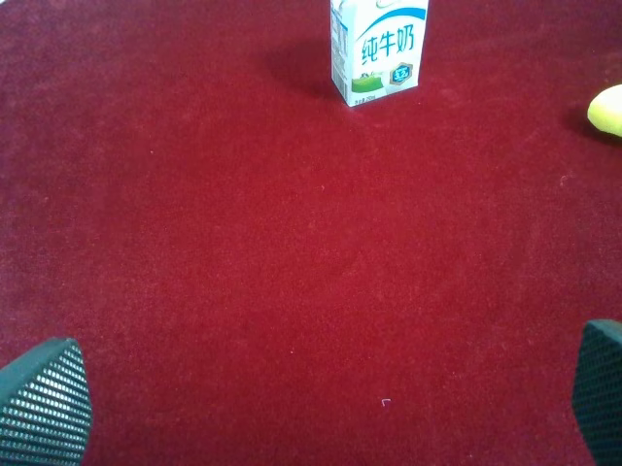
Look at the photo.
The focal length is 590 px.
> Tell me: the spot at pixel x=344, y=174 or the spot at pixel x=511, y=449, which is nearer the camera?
the spot at pixel x=511, y=449
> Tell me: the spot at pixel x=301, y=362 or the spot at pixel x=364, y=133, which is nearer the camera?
the spot at pixel x=301, y=362
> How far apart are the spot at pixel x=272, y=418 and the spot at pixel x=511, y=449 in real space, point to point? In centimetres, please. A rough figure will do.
~14 centimeters
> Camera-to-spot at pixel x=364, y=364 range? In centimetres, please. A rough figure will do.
~37 centimeters
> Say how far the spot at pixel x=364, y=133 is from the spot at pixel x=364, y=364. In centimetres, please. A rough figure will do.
~19 centimeters
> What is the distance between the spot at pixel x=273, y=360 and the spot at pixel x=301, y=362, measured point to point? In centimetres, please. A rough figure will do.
~2 centimeters
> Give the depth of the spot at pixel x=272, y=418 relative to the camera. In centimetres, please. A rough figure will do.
~35 centimeters
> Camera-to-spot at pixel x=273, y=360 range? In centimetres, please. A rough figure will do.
~37 centimeters
